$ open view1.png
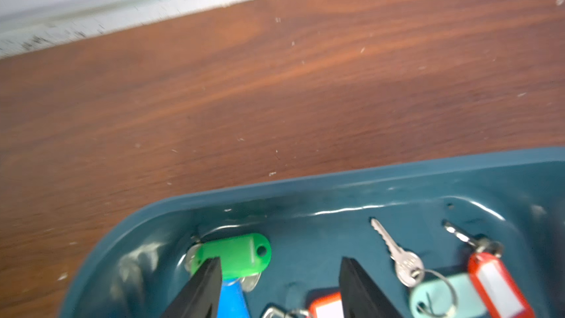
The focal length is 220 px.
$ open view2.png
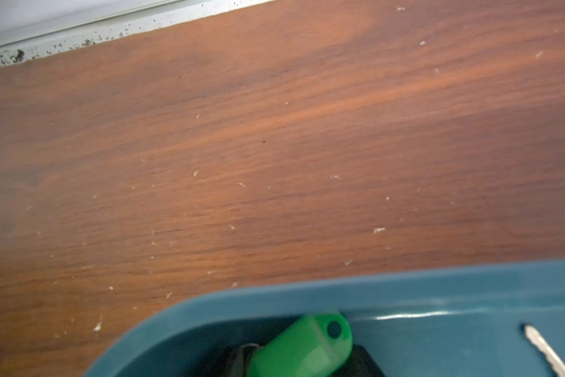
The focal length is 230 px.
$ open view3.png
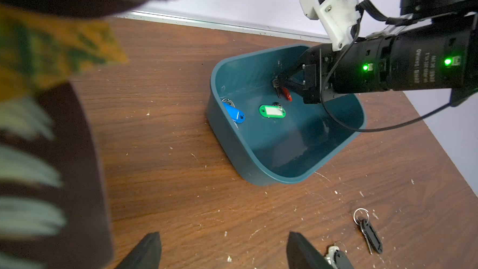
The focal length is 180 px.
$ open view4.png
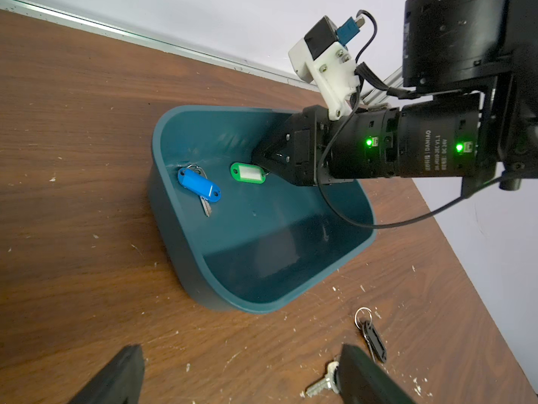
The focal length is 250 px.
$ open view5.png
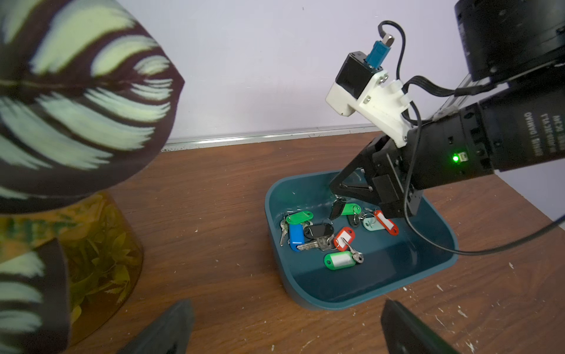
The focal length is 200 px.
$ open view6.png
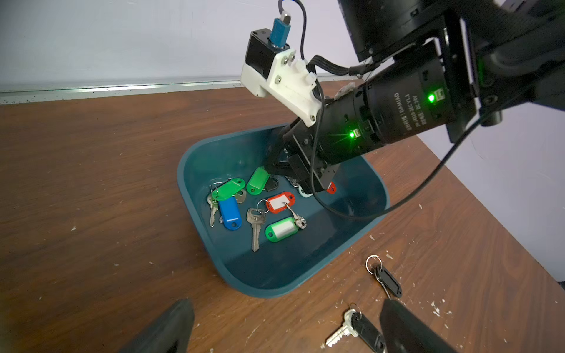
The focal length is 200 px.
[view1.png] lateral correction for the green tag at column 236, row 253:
0.023m left
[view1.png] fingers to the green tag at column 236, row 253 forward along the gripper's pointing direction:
0.025m
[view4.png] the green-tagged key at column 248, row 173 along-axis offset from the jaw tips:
0.228m
